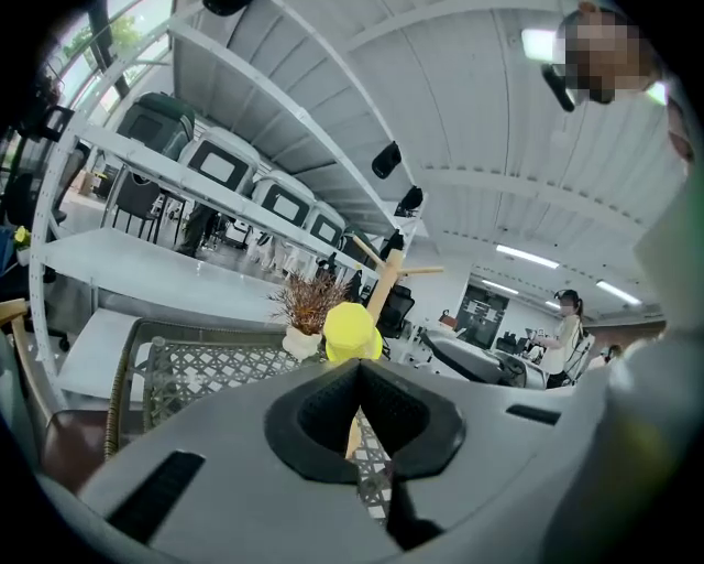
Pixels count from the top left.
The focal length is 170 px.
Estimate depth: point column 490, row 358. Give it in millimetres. Estimated at 129mm.
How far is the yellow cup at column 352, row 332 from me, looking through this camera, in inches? It's about 5.8in away.
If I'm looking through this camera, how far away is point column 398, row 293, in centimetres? It's about 263.5cm away.
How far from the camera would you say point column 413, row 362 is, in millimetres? About 2440mm from the camera.
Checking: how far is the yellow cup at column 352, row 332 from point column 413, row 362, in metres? My estimate is 2.800m.
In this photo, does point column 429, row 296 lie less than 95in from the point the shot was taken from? no
